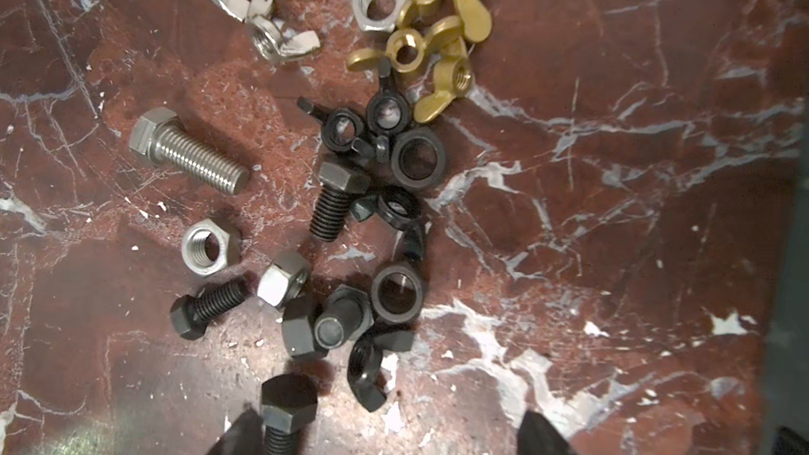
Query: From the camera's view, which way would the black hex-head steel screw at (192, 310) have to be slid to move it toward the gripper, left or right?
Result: right
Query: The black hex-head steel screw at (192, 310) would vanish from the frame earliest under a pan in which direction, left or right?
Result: right
